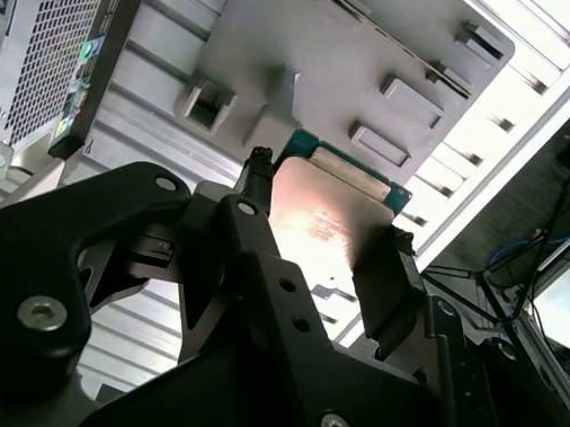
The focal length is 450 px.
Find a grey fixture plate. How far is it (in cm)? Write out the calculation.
Position in the image: (281, 26)
Edges: (202, 51), (484, 89)
Apparent size = sqrt((484 - 202)**2 + (89 - 51)**2) = 285 px
Physical size ~ 24.0 cm
Distance from the camera = focal length * physical size / apparent size = 450 * 24.0 / 285 = 37.9 cm
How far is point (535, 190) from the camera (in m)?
1.364
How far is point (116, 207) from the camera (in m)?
0.091
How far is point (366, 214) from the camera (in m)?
0.146
